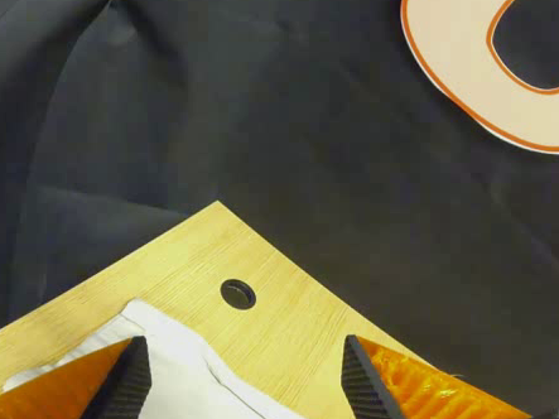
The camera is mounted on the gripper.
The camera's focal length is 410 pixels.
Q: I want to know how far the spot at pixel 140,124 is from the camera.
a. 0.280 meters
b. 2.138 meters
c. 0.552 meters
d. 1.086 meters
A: c
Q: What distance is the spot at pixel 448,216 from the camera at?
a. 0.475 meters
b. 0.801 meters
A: a
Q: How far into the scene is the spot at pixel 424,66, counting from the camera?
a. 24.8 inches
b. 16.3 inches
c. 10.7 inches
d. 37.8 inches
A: b
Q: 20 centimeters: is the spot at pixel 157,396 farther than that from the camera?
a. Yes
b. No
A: a
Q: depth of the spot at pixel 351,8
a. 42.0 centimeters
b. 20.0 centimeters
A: a
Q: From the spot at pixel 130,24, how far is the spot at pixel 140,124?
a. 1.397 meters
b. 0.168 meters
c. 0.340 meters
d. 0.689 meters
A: b
